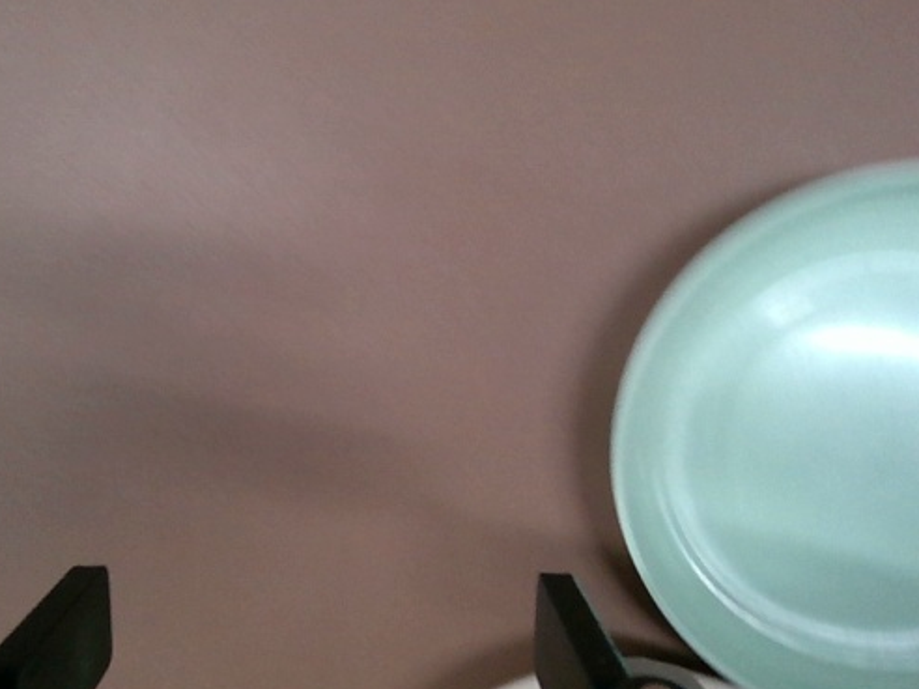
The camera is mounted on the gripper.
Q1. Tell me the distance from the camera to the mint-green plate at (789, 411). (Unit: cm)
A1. 26.3 cm

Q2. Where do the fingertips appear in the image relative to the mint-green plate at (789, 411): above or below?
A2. below

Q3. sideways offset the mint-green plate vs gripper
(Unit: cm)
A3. 16.4 cm right

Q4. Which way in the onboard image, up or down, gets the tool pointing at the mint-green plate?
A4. up

